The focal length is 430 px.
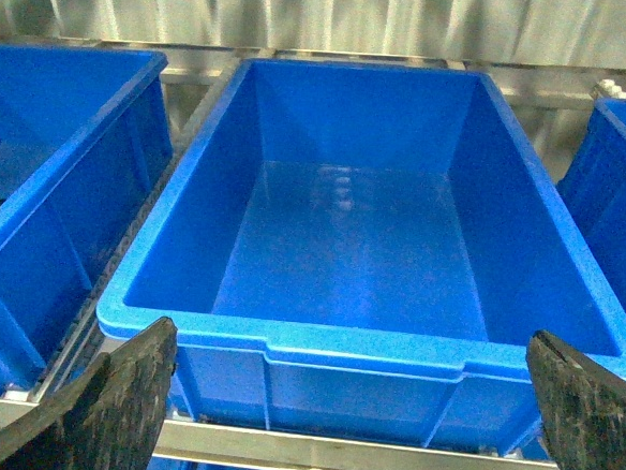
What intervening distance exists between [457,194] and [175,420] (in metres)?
0.50

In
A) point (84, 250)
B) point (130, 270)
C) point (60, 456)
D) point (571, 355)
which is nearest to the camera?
point (60, 456)

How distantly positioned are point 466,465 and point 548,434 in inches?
11.71

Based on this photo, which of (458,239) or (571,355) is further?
(458,239)

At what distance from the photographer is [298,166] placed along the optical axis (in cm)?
74.1

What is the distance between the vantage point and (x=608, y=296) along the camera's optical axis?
0.949 feet

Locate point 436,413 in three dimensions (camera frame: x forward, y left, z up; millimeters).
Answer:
(311, -91, -131)

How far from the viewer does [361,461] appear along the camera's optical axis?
35.0 centimetres

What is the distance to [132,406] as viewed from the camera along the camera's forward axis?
0.08 meters

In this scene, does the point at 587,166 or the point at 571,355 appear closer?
the point at 571,355

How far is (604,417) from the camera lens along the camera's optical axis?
7.7cm

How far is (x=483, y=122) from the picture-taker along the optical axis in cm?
57.8

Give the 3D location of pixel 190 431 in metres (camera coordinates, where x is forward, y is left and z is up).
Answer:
(0.357, 0.104, -0.167)

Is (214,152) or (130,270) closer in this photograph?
(130,270)

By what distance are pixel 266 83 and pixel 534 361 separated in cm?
63.4

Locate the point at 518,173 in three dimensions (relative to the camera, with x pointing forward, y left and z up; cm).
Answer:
(45.2, -21.7, 6.5)

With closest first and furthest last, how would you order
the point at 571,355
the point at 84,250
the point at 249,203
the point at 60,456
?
the point at 60,456, the point at 571,355, the point at 84,250, the point at 249,203

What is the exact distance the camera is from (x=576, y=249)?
0.33m

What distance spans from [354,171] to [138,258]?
0.48m

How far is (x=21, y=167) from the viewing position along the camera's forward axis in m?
0.69

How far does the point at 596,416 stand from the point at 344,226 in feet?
1.78

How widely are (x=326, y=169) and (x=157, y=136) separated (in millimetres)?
278

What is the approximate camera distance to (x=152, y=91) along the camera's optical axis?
595mm
